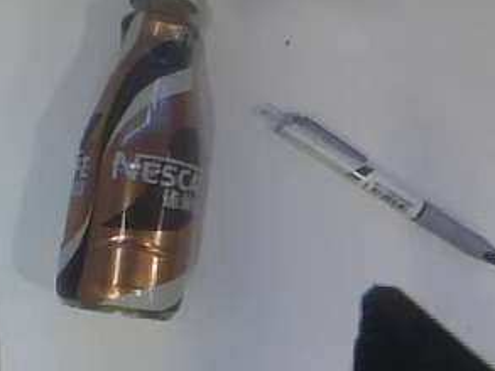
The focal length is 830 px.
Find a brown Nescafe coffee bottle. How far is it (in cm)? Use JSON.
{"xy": [134, 208], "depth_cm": 35.4}
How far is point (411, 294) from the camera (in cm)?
42.5
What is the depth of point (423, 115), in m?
0.436
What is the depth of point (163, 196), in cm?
35.8
